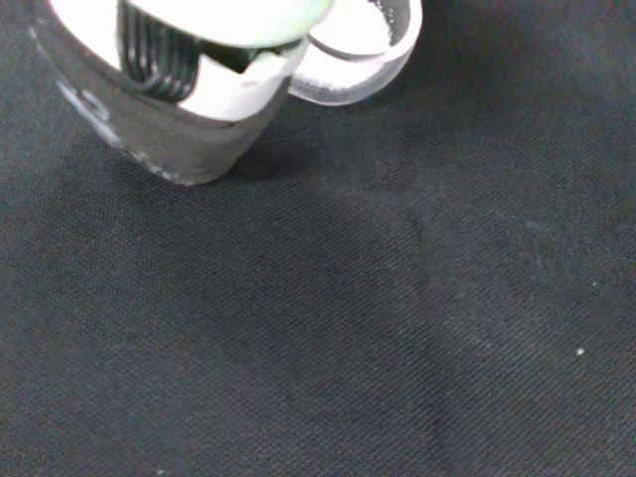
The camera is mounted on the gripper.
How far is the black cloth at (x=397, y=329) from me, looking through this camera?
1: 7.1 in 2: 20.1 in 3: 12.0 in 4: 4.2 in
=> 4
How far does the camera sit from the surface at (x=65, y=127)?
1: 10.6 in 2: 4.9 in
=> 2
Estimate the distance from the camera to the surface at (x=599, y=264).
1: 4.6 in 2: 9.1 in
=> 1
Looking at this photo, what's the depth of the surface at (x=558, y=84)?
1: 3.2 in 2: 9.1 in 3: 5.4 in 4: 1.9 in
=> 3
